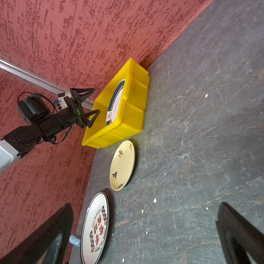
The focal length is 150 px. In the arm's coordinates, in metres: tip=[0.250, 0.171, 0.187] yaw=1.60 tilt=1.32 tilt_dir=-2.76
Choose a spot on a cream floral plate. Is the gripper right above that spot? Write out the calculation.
Cream floral plate: pixel (122, 165)
Spot straight below the gripper: (261, 231)
Offset right in the image ≈ -0.333 m
Offset up in the image ≈ 0.206 m
Image right, in the arm's axes = (cos(yaw), sin(yaw)) = (cos(1.60), sin(1.60)) = (-0.029, 1.000)
Image up, in the arm's axes = (-sin(yaw), cos(yaw)) = (-1.000, -0.029)
Move = offset right × image right + offset up × image up = -0.333 × (-0.029, 1.000) + 0.206 × (-1.000, -0.029) = (-0.196, -0.339) m
Target = tip + move = (0.250, 0.171) + (-0.196, -0.339) = (0.054, -0.168) m
Length of the move = √((-0.196)² + (-0.339)²) = 0.392 m
Lined up (within 0.02 m)? 0.392 ≥ 0.02, so no
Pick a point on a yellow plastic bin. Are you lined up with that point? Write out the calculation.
Yellow plastic bin: pixel (128, 109)
Spot straight below the gripper: (261, 231)
Offset right in the image ≈ -0.198 m
Offset up in the image ≈ 0.307 m
Image right, in the arm's axes = (cos(yaw), sin(yaw)) = (cos(1.60), sin(1.60)) = (-0.029, 1.000)
Image up, in the arm's axes = (-sin(yaw), cos(yaw)) = (-1.000, -0.029)
Move = offset right × image right + offset up × image up = -0.198 × (-0.029, 1.000) + 0.307 × (-1.000, -0.029) = (-0.301, -0.207) m
Target = tip + move = (0.250, 0.171) + (-0.301, -0.207) = (-0.051, -0.036) m
Length of the move = √((-0.301)² + (-0.207)²) = 0.365 m
Lined up (within 0.02 m)? 0.365 ≥ 0.02, so no
